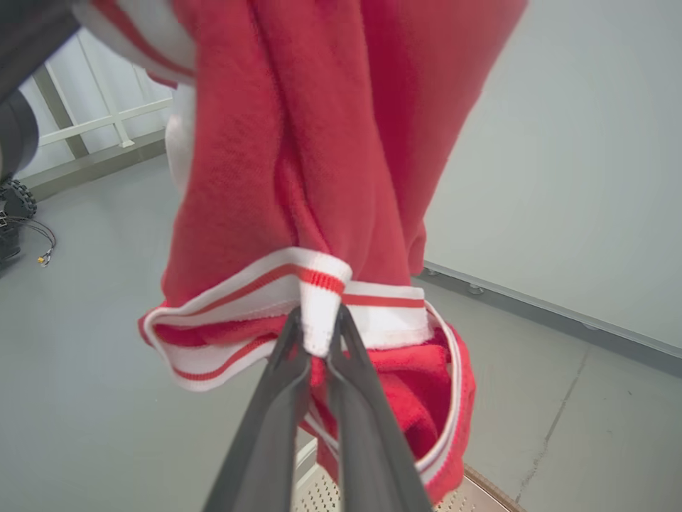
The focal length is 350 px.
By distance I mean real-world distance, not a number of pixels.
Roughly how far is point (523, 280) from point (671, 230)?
0.799 feet

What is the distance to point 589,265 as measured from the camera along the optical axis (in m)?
0.640

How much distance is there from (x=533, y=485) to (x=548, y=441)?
0.289 feet

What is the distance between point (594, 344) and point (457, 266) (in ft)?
0.995

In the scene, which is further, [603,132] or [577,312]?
[577,312]

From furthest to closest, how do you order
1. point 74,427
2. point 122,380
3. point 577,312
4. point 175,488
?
point 577,312
point 122,380
point 74,427
point 175,488

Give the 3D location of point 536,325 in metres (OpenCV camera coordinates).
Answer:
(0.412, 0.148, 0.754)

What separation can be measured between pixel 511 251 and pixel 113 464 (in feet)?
2.664

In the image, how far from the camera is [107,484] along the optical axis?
0.468 m

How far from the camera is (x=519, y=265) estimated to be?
725mm

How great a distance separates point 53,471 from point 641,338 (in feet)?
3.344

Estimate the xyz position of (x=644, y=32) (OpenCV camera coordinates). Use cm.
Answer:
(38.9, -28.6, 47.4)

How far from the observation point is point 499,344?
29.39 inches

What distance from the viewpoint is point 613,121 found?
535 millimetres

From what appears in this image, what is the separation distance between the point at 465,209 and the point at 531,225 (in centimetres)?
12.8

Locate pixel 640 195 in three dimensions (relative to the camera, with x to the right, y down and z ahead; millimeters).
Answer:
(449, -91, 551)

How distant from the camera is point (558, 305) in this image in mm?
709

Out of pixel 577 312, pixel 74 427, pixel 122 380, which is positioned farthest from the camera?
pixel 577 312

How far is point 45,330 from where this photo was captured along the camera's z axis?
70.7 cm

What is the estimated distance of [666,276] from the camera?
22.46 inches

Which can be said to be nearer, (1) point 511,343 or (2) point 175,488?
(2) point 175,488

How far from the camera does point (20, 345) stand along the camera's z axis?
0.675 metres

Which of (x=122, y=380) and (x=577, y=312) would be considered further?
(x=577, y=312)
